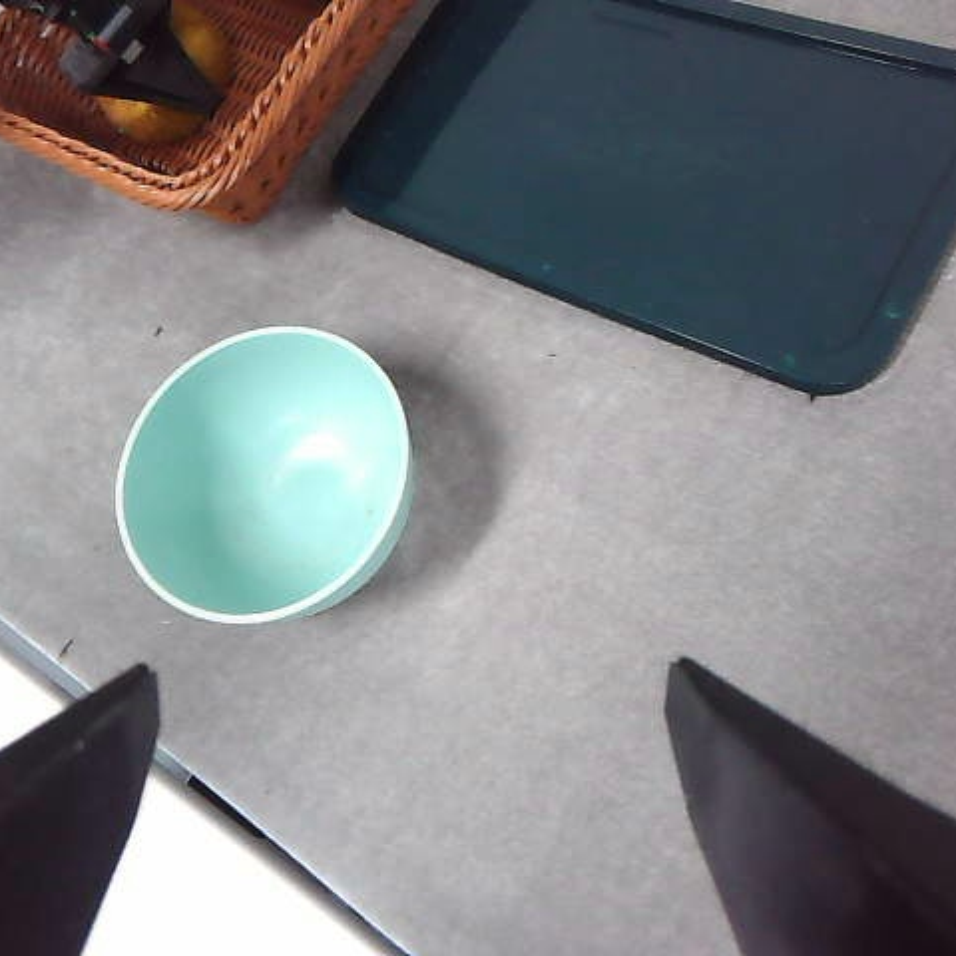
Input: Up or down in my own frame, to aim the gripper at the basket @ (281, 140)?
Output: up
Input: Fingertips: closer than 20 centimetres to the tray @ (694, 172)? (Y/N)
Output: N
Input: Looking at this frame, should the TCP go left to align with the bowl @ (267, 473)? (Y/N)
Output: Y
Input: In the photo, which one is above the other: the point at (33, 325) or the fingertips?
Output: the point at (33, 325)
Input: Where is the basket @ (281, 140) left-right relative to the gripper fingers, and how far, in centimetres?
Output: 6.1 centimetres left
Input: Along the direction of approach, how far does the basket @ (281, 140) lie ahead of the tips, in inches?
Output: 13.5 inches
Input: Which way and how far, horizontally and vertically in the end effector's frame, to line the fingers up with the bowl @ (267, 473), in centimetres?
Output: 6.3 centimetres left and 6.9 centimetres down
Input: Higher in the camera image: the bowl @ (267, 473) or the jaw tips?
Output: the bowl @ (267, 473)
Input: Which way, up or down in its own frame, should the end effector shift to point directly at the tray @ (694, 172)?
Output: up
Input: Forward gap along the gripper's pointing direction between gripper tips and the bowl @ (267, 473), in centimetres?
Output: 26.2 centimetres
